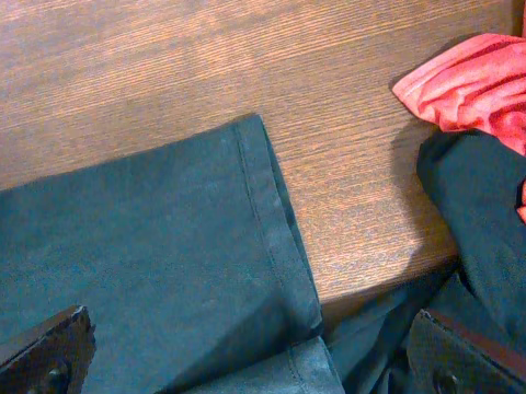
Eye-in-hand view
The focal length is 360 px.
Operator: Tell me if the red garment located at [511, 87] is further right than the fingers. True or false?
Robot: True.
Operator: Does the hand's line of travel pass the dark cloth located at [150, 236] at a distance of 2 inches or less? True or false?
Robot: False.
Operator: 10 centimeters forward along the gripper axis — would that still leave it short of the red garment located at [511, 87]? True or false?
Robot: True.
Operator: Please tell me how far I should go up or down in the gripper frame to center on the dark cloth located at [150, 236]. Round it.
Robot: 8 centimeters down.
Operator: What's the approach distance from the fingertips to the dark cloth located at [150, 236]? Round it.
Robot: 18 centimeters.
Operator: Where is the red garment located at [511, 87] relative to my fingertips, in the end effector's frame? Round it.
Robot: 20 centimeters right / 4 centimeters up / 21 centimeters forward.
